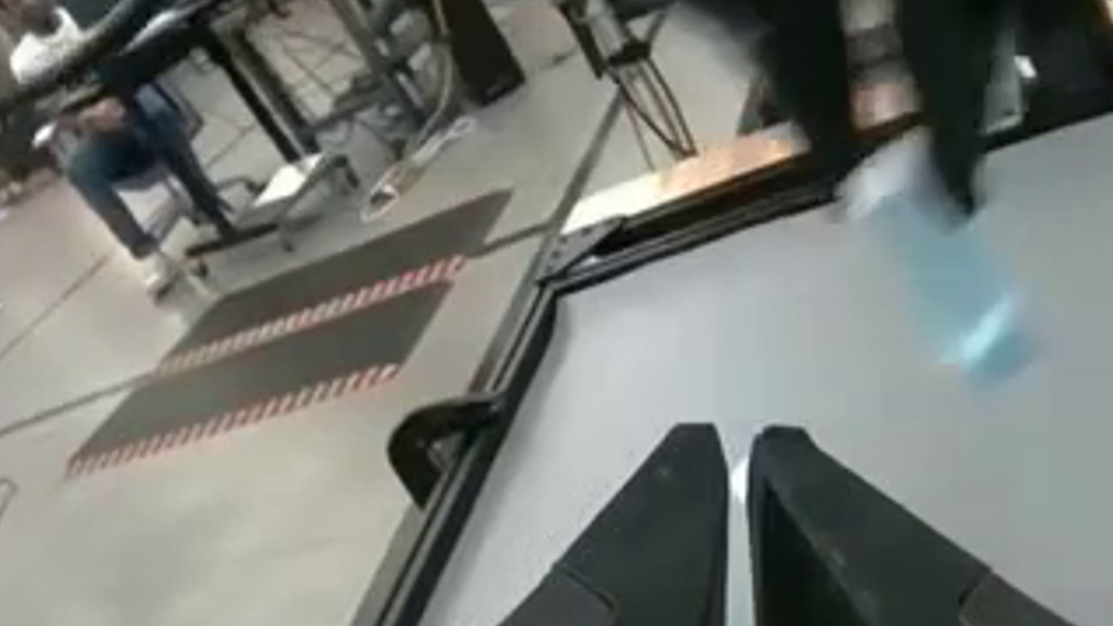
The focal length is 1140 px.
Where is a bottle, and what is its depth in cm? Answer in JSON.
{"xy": [897, 201], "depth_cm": 27.8}
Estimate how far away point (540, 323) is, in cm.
78.1
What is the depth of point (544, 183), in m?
3.62
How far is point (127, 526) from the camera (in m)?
3.04
